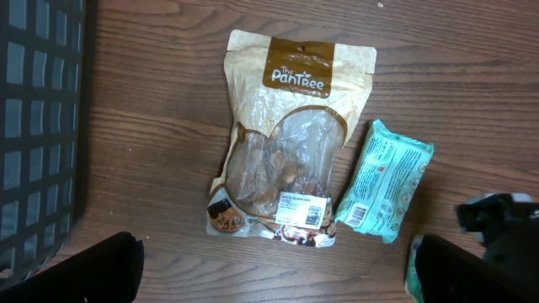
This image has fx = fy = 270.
Need to align with the beige Pantree snack pouch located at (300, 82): what's my horizontal and vertical correction?
Right 3.0 cm / up 1.3 cm.

How distant is the teal packet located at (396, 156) from the gripper fingertips?
24.1 cm.

The beige Pantree snack pouch — how far ahead of the fingertips along the approach axis?
21.2 cm.

